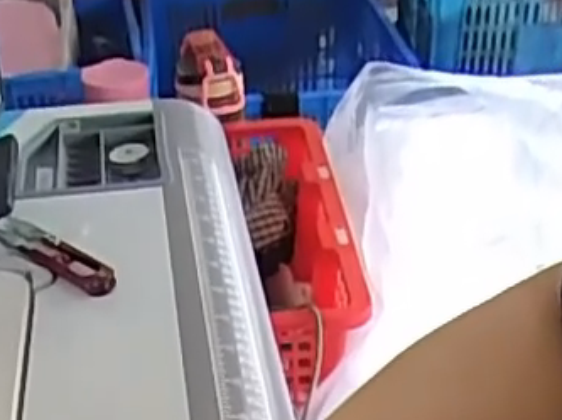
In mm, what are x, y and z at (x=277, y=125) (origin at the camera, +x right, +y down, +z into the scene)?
(-5, -79, 968)

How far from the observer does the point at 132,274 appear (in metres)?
0.510

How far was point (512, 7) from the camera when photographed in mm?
1703

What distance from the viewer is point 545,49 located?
1.751 metres

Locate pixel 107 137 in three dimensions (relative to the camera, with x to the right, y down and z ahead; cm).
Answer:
(-11.6, -4.8, 66.5)

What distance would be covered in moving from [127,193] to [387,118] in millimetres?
451

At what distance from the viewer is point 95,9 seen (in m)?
2.069

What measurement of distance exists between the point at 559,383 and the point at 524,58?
145.6 cm

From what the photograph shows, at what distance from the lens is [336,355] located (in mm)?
702

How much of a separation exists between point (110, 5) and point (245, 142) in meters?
1.165

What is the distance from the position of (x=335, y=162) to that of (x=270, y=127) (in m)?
0.070

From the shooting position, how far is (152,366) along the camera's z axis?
0.507m

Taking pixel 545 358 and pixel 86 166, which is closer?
pixel 545 358

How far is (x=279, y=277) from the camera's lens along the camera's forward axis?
0.919 meters

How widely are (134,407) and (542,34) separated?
1.388 meters

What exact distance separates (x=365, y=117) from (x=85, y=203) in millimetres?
441

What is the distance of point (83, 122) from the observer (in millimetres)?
678

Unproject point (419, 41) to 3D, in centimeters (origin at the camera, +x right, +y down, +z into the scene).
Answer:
(24.5, -29.9, 187.3)

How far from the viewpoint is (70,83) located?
177.8 centimetres
